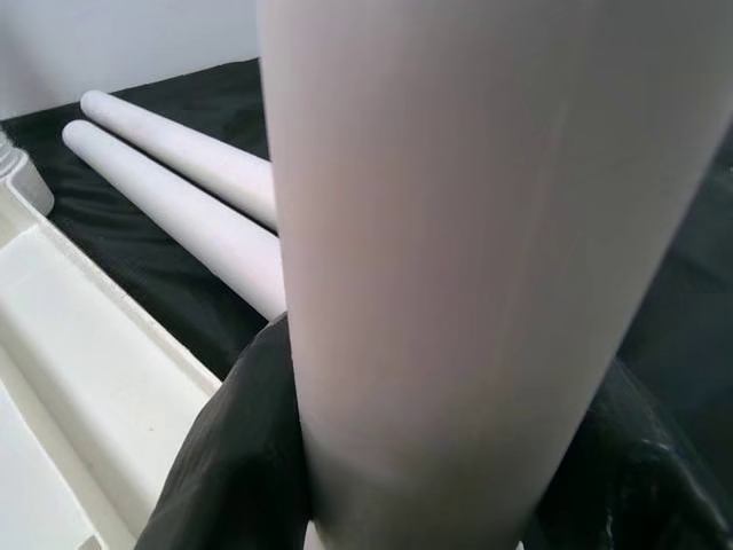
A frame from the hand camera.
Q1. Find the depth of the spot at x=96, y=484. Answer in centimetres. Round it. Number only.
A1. 18

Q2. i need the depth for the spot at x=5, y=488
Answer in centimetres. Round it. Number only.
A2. 18

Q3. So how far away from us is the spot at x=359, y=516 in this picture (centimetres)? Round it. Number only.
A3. 6

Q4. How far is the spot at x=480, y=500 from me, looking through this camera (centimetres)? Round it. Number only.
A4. 6

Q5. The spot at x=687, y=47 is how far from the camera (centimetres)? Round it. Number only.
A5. 4

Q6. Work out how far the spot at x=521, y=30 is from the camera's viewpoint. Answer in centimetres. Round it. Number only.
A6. 4

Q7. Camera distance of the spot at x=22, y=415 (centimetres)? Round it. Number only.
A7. 20

